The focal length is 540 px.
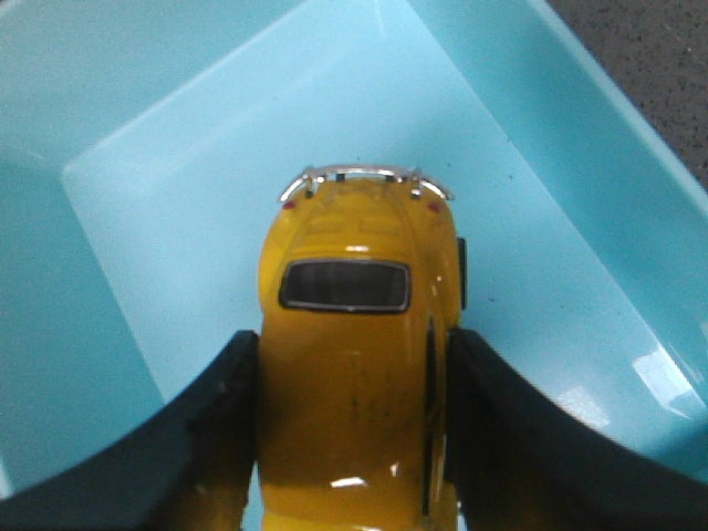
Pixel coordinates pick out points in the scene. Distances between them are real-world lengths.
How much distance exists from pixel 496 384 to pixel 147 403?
21.4 centimetres

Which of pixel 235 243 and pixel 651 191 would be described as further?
pixel 235 243

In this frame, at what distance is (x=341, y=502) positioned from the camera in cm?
9.9

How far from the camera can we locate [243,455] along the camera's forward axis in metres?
0.102

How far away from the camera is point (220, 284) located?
288mm

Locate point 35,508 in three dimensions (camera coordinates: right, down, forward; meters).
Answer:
(-0.028, 0.023, 0.048)

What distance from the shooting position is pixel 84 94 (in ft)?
0.894

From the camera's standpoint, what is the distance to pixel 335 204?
11.6 centimetres

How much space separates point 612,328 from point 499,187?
8.2 centimetres

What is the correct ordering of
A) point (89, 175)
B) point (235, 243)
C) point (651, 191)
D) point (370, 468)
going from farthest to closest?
point (89, 175)
point (235, 243)
point (651, 191)
point (370, 468)

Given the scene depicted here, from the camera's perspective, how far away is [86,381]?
23.5cm

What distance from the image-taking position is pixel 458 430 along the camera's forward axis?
106 millimetres

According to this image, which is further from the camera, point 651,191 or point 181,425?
point 651,191

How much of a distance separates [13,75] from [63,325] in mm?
112

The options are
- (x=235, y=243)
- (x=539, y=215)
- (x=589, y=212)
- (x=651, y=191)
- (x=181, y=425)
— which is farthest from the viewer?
(x=235, y=243)

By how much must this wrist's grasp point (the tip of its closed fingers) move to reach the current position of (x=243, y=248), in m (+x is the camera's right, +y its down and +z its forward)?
(-0.058, -0.030, 0.172)

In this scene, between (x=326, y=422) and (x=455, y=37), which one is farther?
(x=455, y=37)

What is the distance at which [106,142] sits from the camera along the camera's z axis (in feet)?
1.020

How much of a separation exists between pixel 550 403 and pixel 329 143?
0.716 feet

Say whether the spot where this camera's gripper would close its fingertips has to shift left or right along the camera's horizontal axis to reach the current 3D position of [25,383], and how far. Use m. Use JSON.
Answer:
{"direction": "left", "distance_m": 0.123}

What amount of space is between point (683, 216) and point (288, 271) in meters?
0.130

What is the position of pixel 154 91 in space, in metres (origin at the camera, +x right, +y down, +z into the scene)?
(-0.108, -0.082, 0.295)

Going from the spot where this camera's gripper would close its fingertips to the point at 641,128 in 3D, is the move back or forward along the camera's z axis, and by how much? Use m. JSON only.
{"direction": "forward", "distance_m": 0.049}

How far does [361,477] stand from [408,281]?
37 mm

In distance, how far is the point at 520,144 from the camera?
10.51 inches

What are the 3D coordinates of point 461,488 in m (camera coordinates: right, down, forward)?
(0.020, 0.046, 0.104)

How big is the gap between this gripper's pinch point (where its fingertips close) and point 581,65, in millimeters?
129
